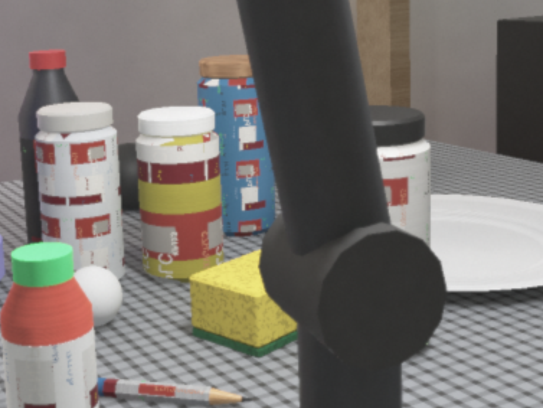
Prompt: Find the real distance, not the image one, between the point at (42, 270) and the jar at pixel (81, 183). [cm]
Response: The real-world distance between the point at (42, 270) and the jar at pixel (81, 183) is approximately 22.6 centimeters.

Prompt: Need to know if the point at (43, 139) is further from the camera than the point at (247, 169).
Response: no

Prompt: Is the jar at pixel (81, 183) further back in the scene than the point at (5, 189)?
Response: no

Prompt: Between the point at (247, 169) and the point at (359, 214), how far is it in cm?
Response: The point at (359, 214) and the point at (247, 169) sit about 45.5 centimeters from each other.

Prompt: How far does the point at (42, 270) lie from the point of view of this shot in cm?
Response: The camera is separated from the point at (42, 270) by 45.4 centimeters.

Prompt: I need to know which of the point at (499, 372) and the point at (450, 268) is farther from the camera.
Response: Checking the point at (499, 372) against the point at (450, 268), the farther from the camera turns out to be the point at (450, 268).

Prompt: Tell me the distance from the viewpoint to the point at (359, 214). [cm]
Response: The point at (359, 214) lies at roughly 35.8 centimeters from the camera.

